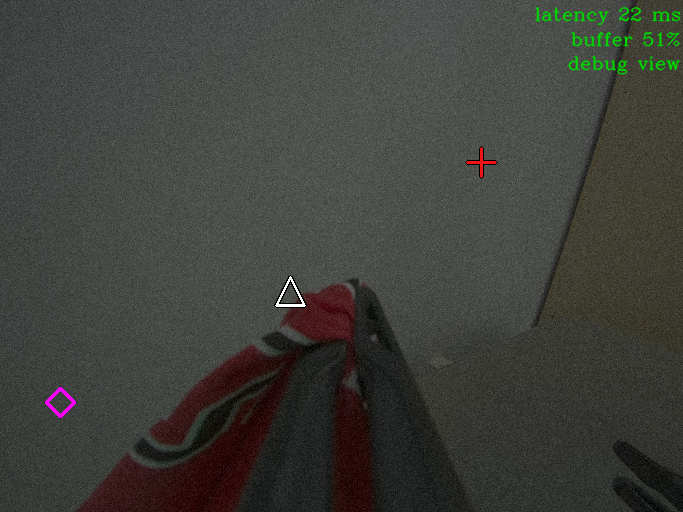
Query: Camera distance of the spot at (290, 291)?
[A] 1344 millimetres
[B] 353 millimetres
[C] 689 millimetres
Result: [C]
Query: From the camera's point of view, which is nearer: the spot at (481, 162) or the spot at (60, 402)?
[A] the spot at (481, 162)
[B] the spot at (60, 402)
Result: [B]
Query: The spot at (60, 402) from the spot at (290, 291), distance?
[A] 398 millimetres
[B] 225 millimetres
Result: [A]
